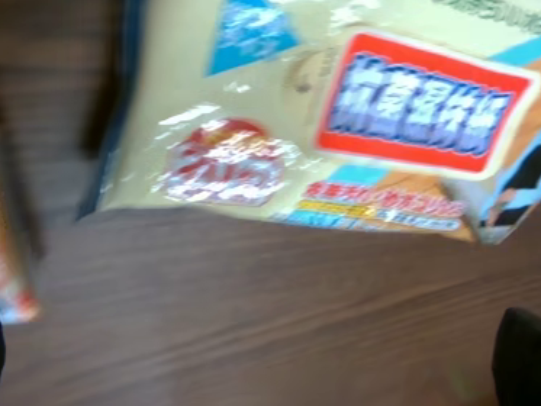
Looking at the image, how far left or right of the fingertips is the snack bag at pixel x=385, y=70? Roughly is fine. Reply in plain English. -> The side offset from the fingertips to the snack bag at pixel x=385, y=70 works out to 50 mm to the right.
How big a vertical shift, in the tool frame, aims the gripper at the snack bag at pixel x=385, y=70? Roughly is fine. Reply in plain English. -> According to the wrist camera, the snack bag at pixel x=385, y=70 sits relative to the claw's center line at 31 mm up.
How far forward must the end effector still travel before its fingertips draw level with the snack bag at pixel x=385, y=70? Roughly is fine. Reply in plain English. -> Projected onto the approach axis, the distance from the fingertips to the snack bag at pixel x=385, y=70 comes to 86 mm.
